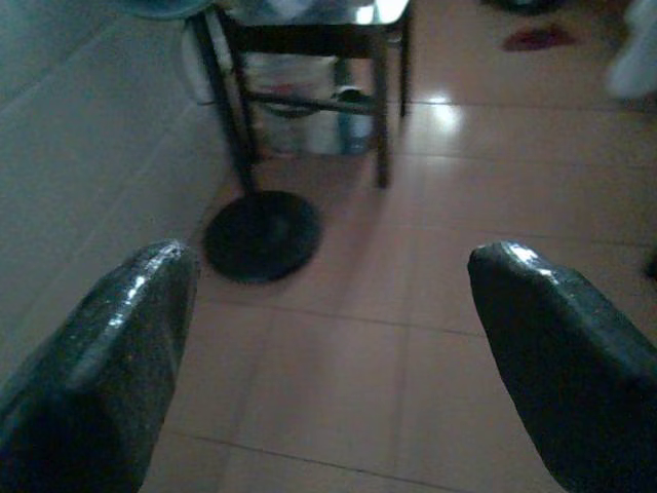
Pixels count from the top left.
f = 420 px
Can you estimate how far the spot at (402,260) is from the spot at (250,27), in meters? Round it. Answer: About 0.57 meters.
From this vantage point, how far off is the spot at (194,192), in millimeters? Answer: Looks like 977 millimeters.
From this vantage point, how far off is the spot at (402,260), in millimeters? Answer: Roughly 899 millimeters.
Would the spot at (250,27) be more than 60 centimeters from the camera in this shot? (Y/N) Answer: Y
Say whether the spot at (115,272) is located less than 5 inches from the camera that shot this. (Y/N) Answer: Y
